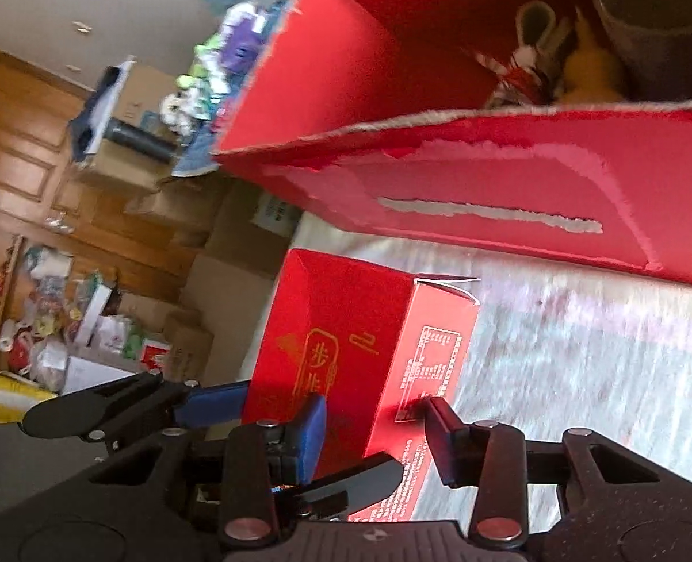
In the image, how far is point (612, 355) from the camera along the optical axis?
0.541 ft

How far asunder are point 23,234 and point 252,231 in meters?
1.371

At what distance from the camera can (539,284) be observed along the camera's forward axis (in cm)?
20.5

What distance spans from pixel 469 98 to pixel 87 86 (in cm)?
201.9

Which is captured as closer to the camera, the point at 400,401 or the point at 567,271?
the point at 400,401

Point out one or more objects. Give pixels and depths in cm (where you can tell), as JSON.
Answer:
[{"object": "brown tape roll", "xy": [664, 12], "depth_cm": 14.0}, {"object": "yellow toy", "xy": [591, 72]}]

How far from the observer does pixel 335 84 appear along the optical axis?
0.311 meters

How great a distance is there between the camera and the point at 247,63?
2.315ft

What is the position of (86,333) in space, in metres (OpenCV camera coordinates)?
(-1.149, 0.218, 1.630)

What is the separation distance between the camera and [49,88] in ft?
5.094

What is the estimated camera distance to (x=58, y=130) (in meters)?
1.648

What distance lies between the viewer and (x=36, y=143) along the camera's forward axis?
1.597 meters

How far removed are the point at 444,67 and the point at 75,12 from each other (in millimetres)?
1328

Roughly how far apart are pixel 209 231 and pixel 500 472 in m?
1.268

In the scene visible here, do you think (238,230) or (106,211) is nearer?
(238,230)

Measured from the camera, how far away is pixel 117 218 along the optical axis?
196.4 cm

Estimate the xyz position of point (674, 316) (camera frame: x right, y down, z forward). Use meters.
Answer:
(0.144, 0.014, 0.148)

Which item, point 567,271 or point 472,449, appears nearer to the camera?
point 472,449
